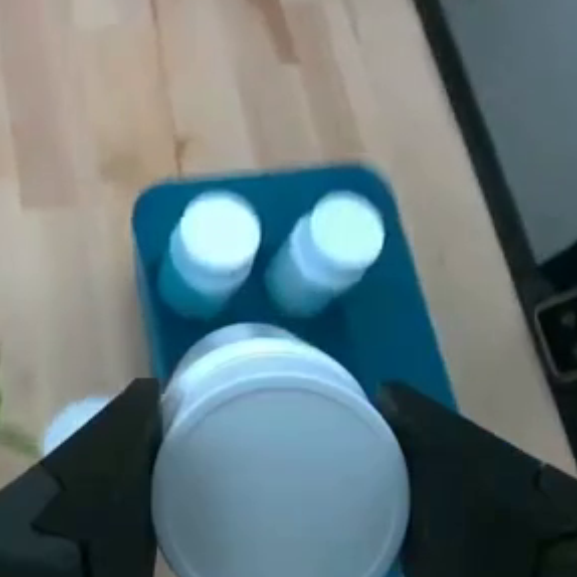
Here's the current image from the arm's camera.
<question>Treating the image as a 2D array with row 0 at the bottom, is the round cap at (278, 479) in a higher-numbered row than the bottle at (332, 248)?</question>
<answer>no</answer>
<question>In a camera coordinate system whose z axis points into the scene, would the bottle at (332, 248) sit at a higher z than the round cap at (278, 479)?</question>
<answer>yes</answer>
